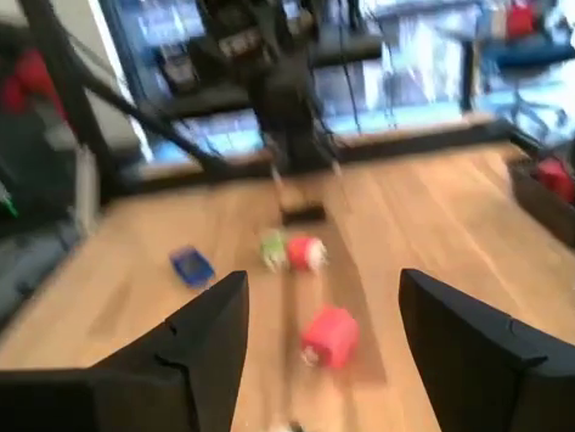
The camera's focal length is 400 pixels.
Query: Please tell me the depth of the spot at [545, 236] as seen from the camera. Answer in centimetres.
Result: It's roughly 43 cm from the lens.
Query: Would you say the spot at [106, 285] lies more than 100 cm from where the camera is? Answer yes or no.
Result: no
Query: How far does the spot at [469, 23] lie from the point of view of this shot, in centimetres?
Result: That's 236 cm.
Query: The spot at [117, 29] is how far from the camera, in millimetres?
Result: That's 2900 mm.
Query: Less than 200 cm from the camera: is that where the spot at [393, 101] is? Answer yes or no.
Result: no
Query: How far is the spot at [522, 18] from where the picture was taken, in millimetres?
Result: Roughly 2008 mm.
